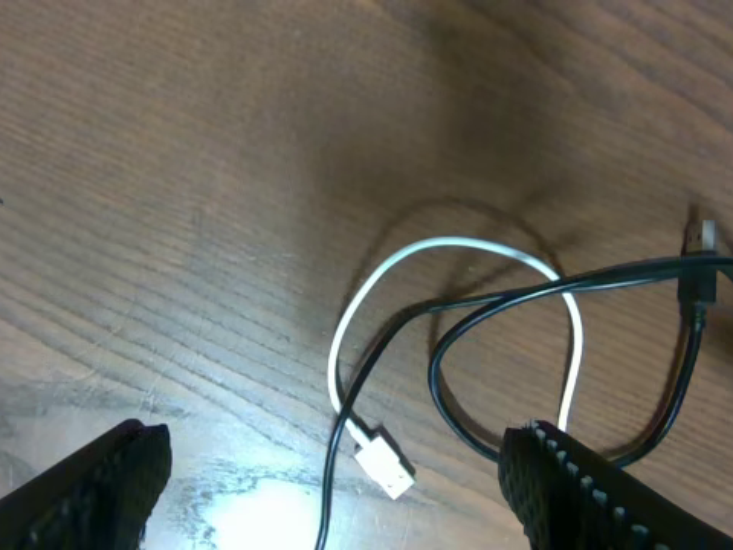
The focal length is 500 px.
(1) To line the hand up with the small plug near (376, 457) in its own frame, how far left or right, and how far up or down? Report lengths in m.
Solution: The gripper should go 0.016m right and 0.085m down.
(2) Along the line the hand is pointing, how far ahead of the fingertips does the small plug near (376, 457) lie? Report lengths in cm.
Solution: Estimated 8.0cm.
